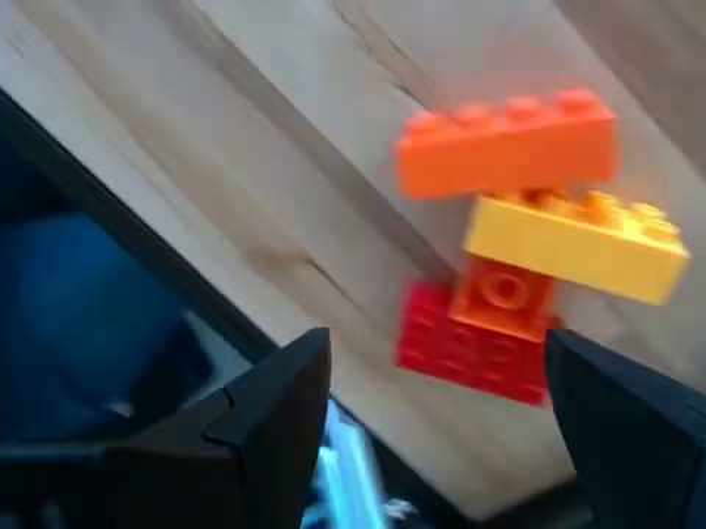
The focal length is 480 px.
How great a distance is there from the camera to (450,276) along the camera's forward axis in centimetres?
19.3

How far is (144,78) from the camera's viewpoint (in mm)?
199

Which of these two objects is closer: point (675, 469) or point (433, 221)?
point (675, 469)

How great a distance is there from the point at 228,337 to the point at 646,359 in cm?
18.9

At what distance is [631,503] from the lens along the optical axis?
0.070 m

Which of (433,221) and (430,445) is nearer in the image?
(433,221)

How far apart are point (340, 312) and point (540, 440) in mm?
110

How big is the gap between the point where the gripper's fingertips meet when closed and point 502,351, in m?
0.077

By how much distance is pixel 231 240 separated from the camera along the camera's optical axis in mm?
219

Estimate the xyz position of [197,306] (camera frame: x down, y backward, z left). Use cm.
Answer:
(2.0, -23.9, 7.4)

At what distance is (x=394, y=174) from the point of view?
182 millimetres

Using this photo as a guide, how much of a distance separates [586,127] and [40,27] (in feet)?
0.703

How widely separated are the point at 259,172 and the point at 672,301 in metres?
0.170

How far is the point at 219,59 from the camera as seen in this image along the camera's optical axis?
186 mm

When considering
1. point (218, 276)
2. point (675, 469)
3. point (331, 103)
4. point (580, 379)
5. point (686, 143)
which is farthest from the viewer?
point (218, 276)

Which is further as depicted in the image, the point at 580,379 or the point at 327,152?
the point at 327,152

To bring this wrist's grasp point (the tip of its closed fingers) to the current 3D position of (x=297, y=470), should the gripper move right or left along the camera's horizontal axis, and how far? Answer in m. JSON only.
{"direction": "left", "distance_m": 0.030}

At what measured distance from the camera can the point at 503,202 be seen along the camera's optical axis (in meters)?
0.140

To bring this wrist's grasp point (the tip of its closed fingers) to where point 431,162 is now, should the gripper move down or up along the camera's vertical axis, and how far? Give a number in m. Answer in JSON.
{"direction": "up", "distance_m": 0.050}

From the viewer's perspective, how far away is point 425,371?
7.37 inches

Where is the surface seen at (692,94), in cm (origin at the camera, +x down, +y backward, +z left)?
(-5.4, -14.0, -10.7)

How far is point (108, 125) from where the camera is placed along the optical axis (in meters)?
0.214

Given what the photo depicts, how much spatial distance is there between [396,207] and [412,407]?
100 mm

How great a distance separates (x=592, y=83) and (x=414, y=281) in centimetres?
9.8

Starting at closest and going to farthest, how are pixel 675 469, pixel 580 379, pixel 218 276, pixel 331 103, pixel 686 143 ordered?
pixel 675 469 < pixel 580 379 < pixel 686 143 < pixel 331 103 < pixel 218 276

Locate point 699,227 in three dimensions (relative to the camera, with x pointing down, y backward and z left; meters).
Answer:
(-0.013, -0.154, -0.121)

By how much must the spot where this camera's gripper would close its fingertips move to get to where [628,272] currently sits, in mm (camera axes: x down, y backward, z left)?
(-16, -27, -62)
